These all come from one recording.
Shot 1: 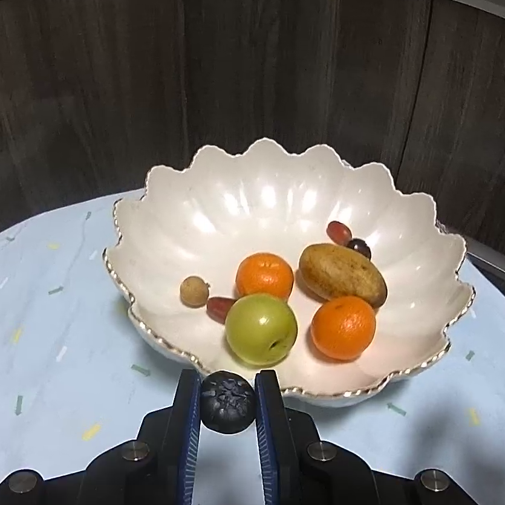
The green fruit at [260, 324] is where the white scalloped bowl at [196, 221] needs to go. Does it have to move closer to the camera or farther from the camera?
closer
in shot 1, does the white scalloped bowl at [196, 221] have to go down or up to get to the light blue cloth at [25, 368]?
down
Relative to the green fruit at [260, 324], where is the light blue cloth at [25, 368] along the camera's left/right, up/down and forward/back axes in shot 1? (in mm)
left: 178 mm, down: 40 mm, forward: 22 mm
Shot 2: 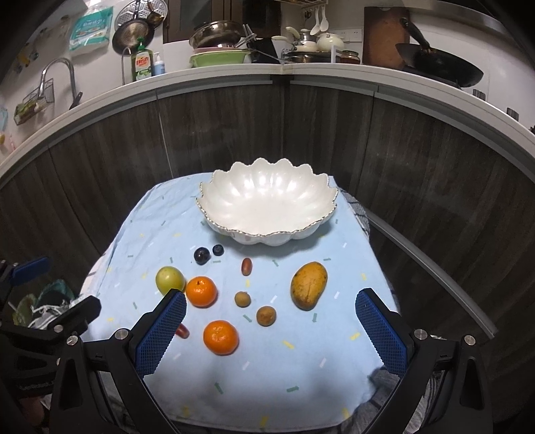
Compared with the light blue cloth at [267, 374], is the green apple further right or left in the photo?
left
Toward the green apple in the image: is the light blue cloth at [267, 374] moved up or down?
up
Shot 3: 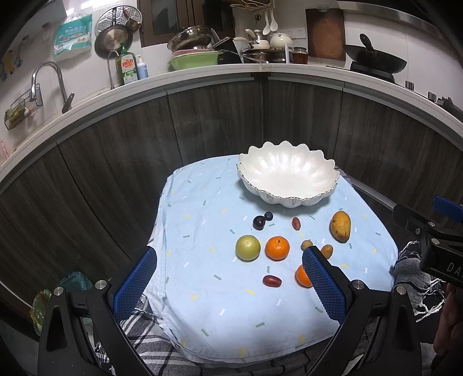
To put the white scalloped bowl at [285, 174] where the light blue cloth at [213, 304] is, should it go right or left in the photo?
left
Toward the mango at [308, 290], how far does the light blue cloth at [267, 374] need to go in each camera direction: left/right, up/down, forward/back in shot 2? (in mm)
right: 56 mm, up: 94 mm, forward: 67 mm
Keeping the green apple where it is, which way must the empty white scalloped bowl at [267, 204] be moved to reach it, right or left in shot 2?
left
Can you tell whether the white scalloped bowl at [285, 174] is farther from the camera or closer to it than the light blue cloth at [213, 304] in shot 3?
farther
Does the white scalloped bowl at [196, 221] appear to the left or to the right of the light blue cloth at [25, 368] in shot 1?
right
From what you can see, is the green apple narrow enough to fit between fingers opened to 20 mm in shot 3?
no
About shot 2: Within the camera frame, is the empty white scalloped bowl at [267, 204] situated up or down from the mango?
up
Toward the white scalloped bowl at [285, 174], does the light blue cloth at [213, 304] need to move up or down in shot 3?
up
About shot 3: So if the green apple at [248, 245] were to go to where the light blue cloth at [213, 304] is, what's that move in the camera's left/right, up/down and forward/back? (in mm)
left: 62 mm, down: 95 mm, back: 48 mm
